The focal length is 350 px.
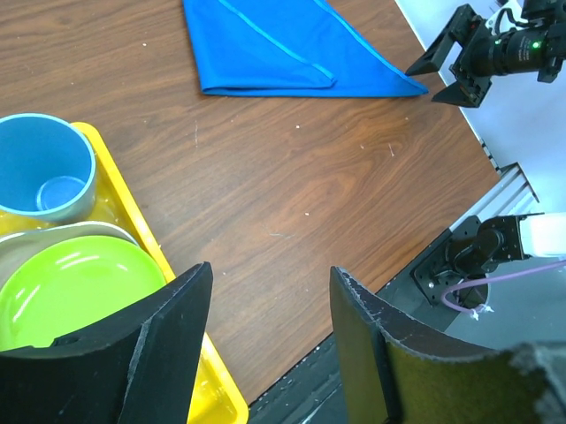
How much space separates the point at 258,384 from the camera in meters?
0.439

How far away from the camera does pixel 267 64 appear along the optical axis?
53.6 centimetres

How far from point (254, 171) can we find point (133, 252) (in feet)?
0.688

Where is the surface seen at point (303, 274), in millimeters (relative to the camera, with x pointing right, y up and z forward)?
(22, -85, 496)

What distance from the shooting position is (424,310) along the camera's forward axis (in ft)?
1.840

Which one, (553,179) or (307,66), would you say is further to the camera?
(553,179)

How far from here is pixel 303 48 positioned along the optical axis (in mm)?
577

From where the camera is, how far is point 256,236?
48.0 centimetres

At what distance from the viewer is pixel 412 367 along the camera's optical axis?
54 millimetres

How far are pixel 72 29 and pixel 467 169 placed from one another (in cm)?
69.6

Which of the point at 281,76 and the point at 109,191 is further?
the point at 281,76

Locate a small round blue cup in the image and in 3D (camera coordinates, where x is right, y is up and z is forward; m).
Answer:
(44, 167), at (-0.261, 0.051, 0.364)

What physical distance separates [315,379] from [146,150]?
1.243ft

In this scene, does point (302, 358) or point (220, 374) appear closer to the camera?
point (220, 374)

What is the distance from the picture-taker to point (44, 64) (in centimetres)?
41.9

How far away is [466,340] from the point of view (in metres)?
0.581

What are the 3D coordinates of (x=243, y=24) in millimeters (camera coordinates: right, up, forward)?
(-71, 302, 541)

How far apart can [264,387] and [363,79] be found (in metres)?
0.525
